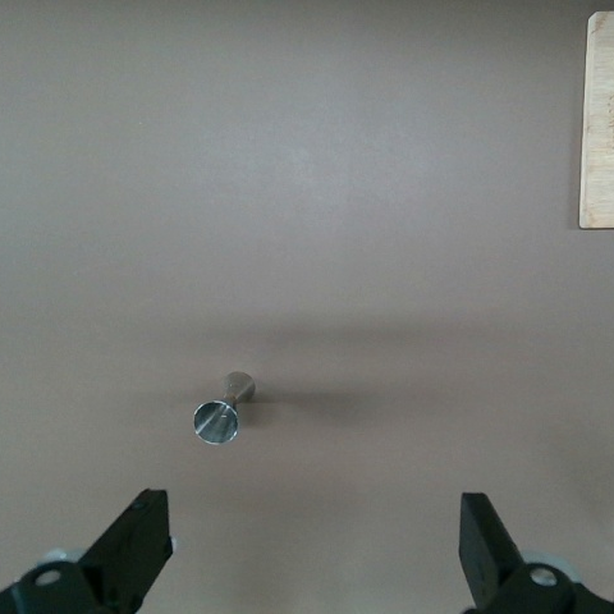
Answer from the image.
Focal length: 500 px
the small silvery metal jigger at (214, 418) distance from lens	20.5 inches
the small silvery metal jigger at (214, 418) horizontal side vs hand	Left
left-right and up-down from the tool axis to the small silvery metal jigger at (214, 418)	Left: 5.2 inches, down: 3.2 inches
